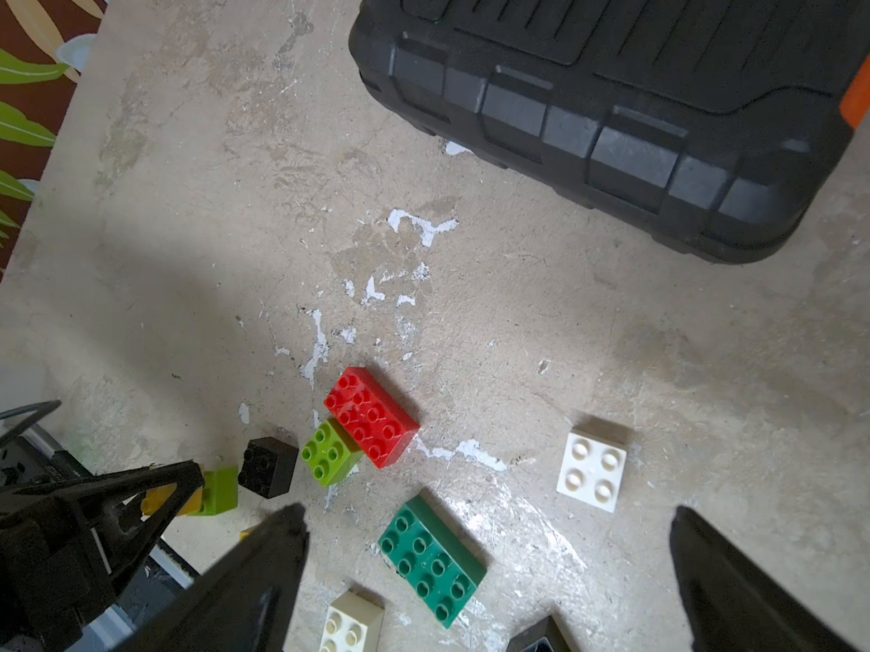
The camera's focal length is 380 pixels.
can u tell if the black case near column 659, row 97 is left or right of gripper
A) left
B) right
B
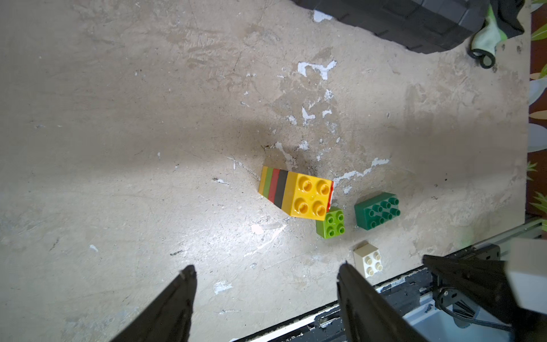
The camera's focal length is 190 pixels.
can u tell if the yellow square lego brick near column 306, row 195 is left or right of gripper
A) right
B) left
A
